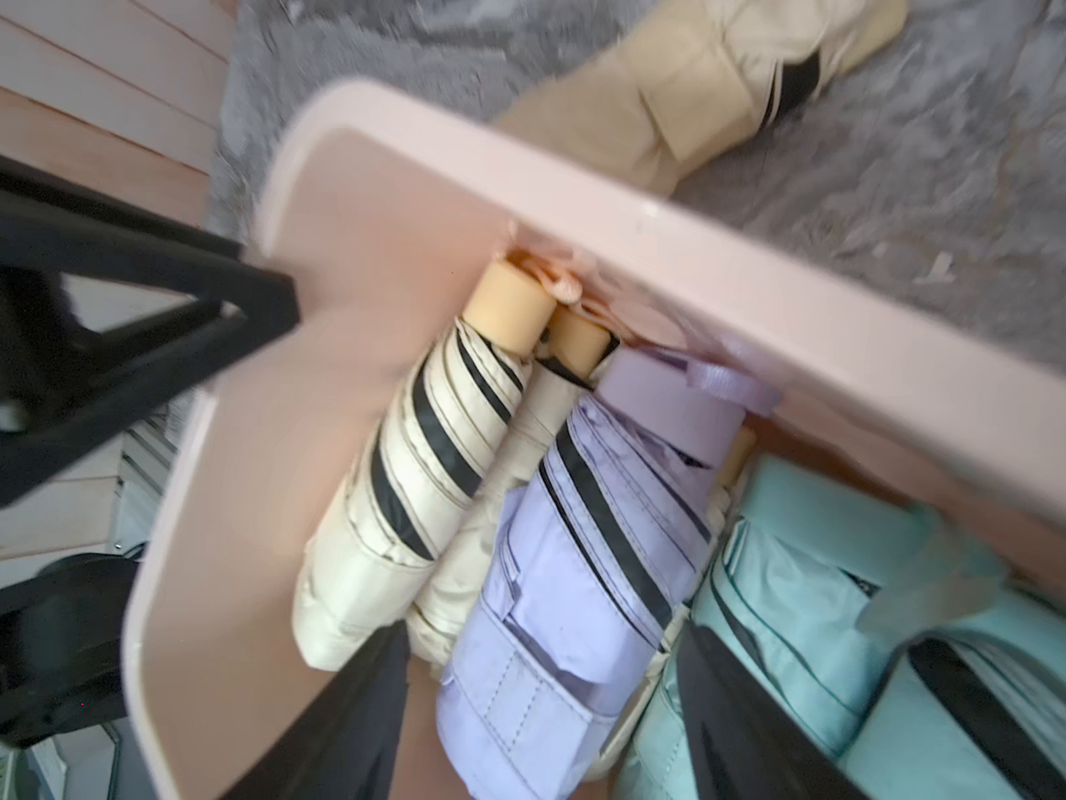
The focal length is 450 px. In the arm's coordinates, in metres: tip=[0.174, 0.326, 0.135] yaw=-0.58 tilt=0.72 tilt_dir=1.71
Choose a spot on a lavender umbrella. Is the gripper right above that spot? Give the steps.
Lavender umbrella: at (590, 499)
Where the gripper would land: (620, 587)
Error right in the picture ~ -0.010 m
Error up in the picture ~ 0.022 m
Picture right, in the arm's axes = (cos(yaw), sin(yaw)) = (cos(-0.58), sin(-0.58)) = (0.836, -0.548)
Picture up, in the arm's axes = (-sin(yaw), cos(yaw)) = (0.548, 0.836)
Move = error right * picture right + error up * picture up = -0.010 * (0.836, -0.548) + 0.022 * (0.548, 0.836) = (0.004, 0.024) m
Target = tip + move = (0.174, 0.326) + (0.004, 0.024) = (0.178, 0.350) m
Distance to move = sqrt(0.004**2 + 0.024**2) = 0.024 m
Lined up (within 0.02 m)? 0.024 >= 0.02, so no
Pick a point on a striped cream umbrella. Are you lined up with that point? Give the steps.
Striped cream umbrella: at (417, 471)
Where the gripper would land: (620, 587)
Error right in the picture ~ -0.065 m
Error up in the picture ~ 0.029 m
Picture right, in the arm's axes = (cos(yaw), sin(yaw)) = (cos(-0.58), sin(-0.58)) = (0.836, -0.548)
Picture up, in the arm's axes = (-sin(yaw), cos(yaw)) = (0.548, 0.836)
Move = error right * picture right + error up * picture up = -0.065 * (0.836, -0.548) + 0.029 * (0.548, 0.836) = (-0.038, 0.060) m
Target = tip + move = (0.174, 0.326) + (-0.038, 0.060) = (0.136, 0.386) m
Distance to move = sqrt((-0.038)**2 + 0.060**2) = 0.071 m
Lined up (within 0.02 m)? 0.071 >= 0.02, so no
